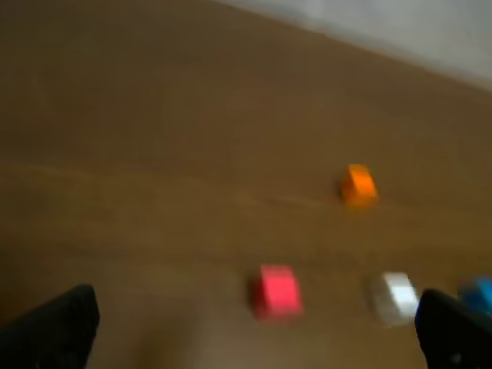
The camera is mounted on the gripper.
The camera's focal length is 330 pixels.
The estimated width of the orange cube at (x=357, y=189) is 0.035 m.
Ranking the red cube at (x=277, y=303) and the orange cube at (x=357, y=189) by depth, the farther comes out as the orange cube.
